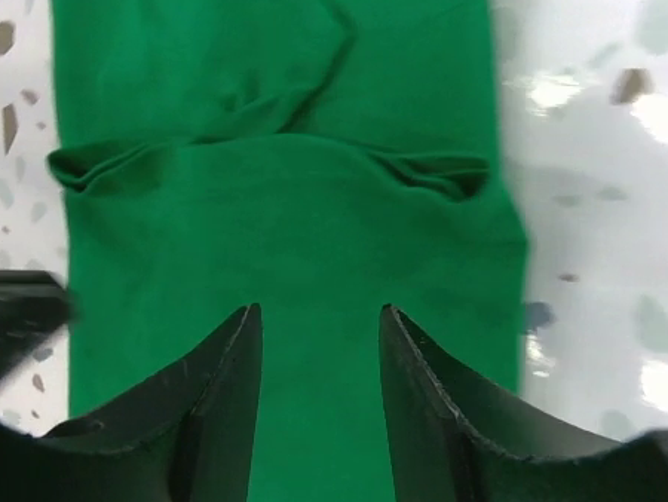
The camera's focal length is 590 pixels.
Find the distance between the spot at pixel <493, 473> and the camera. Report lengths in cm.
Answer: Estimated at 5.1 cm.
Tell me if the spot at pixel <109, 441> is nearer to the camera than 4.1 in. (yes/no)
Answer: Yes
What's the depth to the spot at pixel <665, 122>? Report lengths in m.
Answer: Maybe 0.190 m.
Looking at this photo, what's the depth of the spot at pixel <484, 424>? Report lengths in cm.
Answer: Roughly 7.6 cm.
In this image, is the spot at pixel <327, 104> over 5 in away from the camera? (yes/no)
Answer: Yes
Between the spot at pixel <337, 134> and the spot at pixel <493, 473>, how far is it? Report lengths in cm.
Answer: approx 17.9 cm
